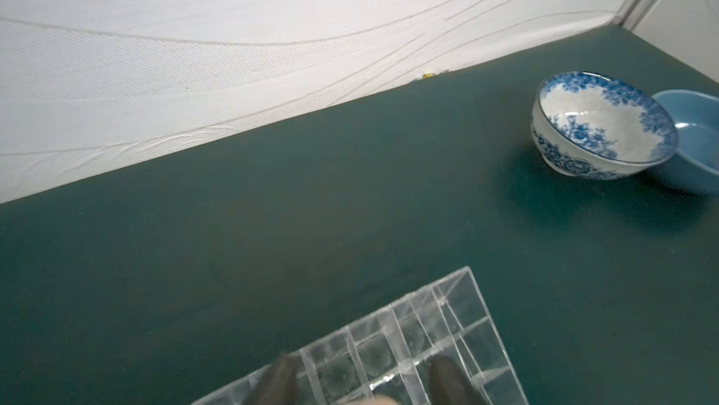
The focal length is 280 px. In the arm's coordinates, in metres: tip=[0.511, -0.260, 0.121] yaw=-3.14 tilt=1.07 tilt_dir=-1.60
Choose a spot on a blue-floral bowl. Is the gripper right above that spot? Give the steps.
Blue-floral bowl: pixel (602, 131)
Where the gripper would land: (355, 392)
Offset right in the image ~ 0.234 m
Offset up in the image ~ 0.199 m
Image right, in the arm's axes = (cos(yaw), sin(yaw)) = (cos(-3.14), sin(-3.14)) = (-1.000, -0.002)
Image up, in the arm's axes = (-sin(yaw), cos(yaw)) = (0.002, -1.000)
Move = offset right * image right + offset up * image up = 0.234 * (-1.000, -0.002) + 0.199 * (0.002, -1.000) = (-0.234, -0.199) m
Goal = tip + move = (0.511, -0.260) + (-0.234, -0.199) = (0.277, -0.459) m
Distance to move = sqrt((-0.234)**2 + (-0.199)**2) = 0.307 m
Lined up (within 0.02 m)? 0.307 >= 0.02, so no
